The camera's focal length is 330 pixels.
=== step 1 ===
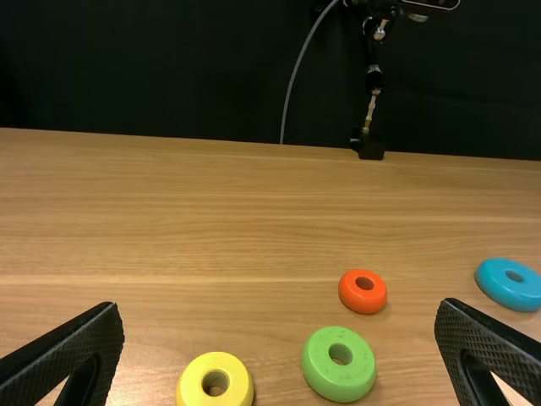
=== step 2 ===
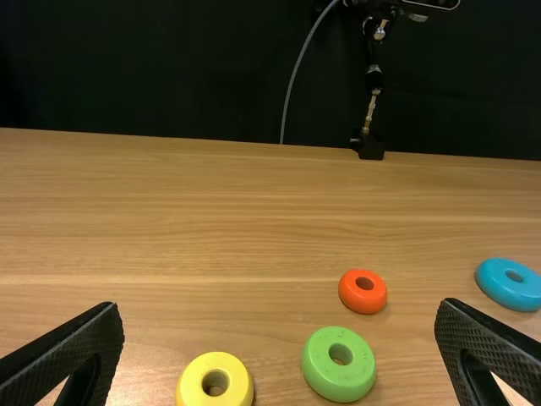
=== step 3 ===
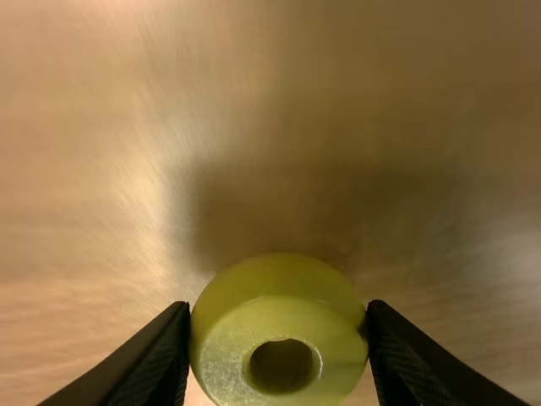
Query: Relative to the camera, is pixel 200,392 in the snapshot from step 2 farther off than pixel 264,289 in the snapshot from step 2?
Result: No
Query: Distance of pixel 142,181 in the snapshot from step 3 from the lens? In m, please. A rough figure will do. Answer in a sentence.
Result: It's 0.10 m away.
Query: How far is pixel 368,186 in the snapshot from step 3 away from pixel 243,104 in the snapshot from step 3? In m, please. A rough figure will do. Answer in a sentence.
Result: They're about 0.05 m apart.
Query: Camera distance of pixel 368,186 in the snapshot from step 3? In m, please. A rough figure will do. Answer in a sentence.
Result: It's 0.10 m away.
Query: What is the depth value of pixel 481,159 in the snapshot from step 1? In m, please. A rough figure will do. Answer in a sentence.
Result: The camera is 0.68 m from pixel 481,159 in the snapshot from step 1.
